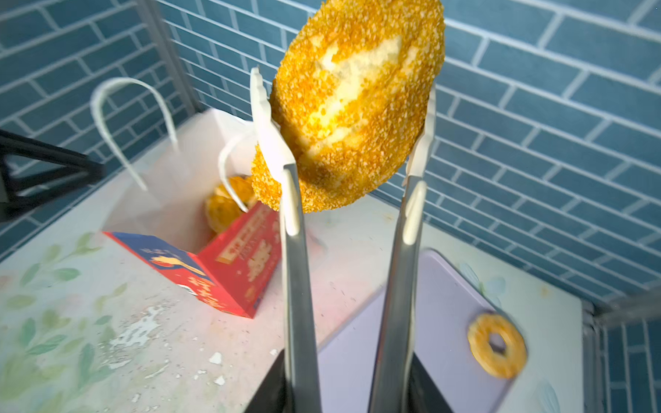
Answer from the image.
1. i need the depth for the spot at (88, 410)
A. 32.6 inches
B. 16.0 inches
B.
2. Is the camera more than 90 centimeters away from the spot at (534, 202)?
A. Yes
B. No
B.
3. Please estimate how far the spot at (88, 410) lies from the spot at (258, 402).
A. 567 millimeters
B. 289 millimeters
A.
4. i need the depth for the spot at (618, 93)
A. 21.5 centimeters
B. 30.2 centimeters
B.
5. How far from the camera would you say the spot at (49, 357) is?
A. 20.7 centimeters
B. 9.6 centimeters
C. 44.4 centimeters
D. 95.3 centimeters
C.
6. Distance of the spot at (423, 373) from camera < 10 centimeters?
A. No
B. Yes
B.
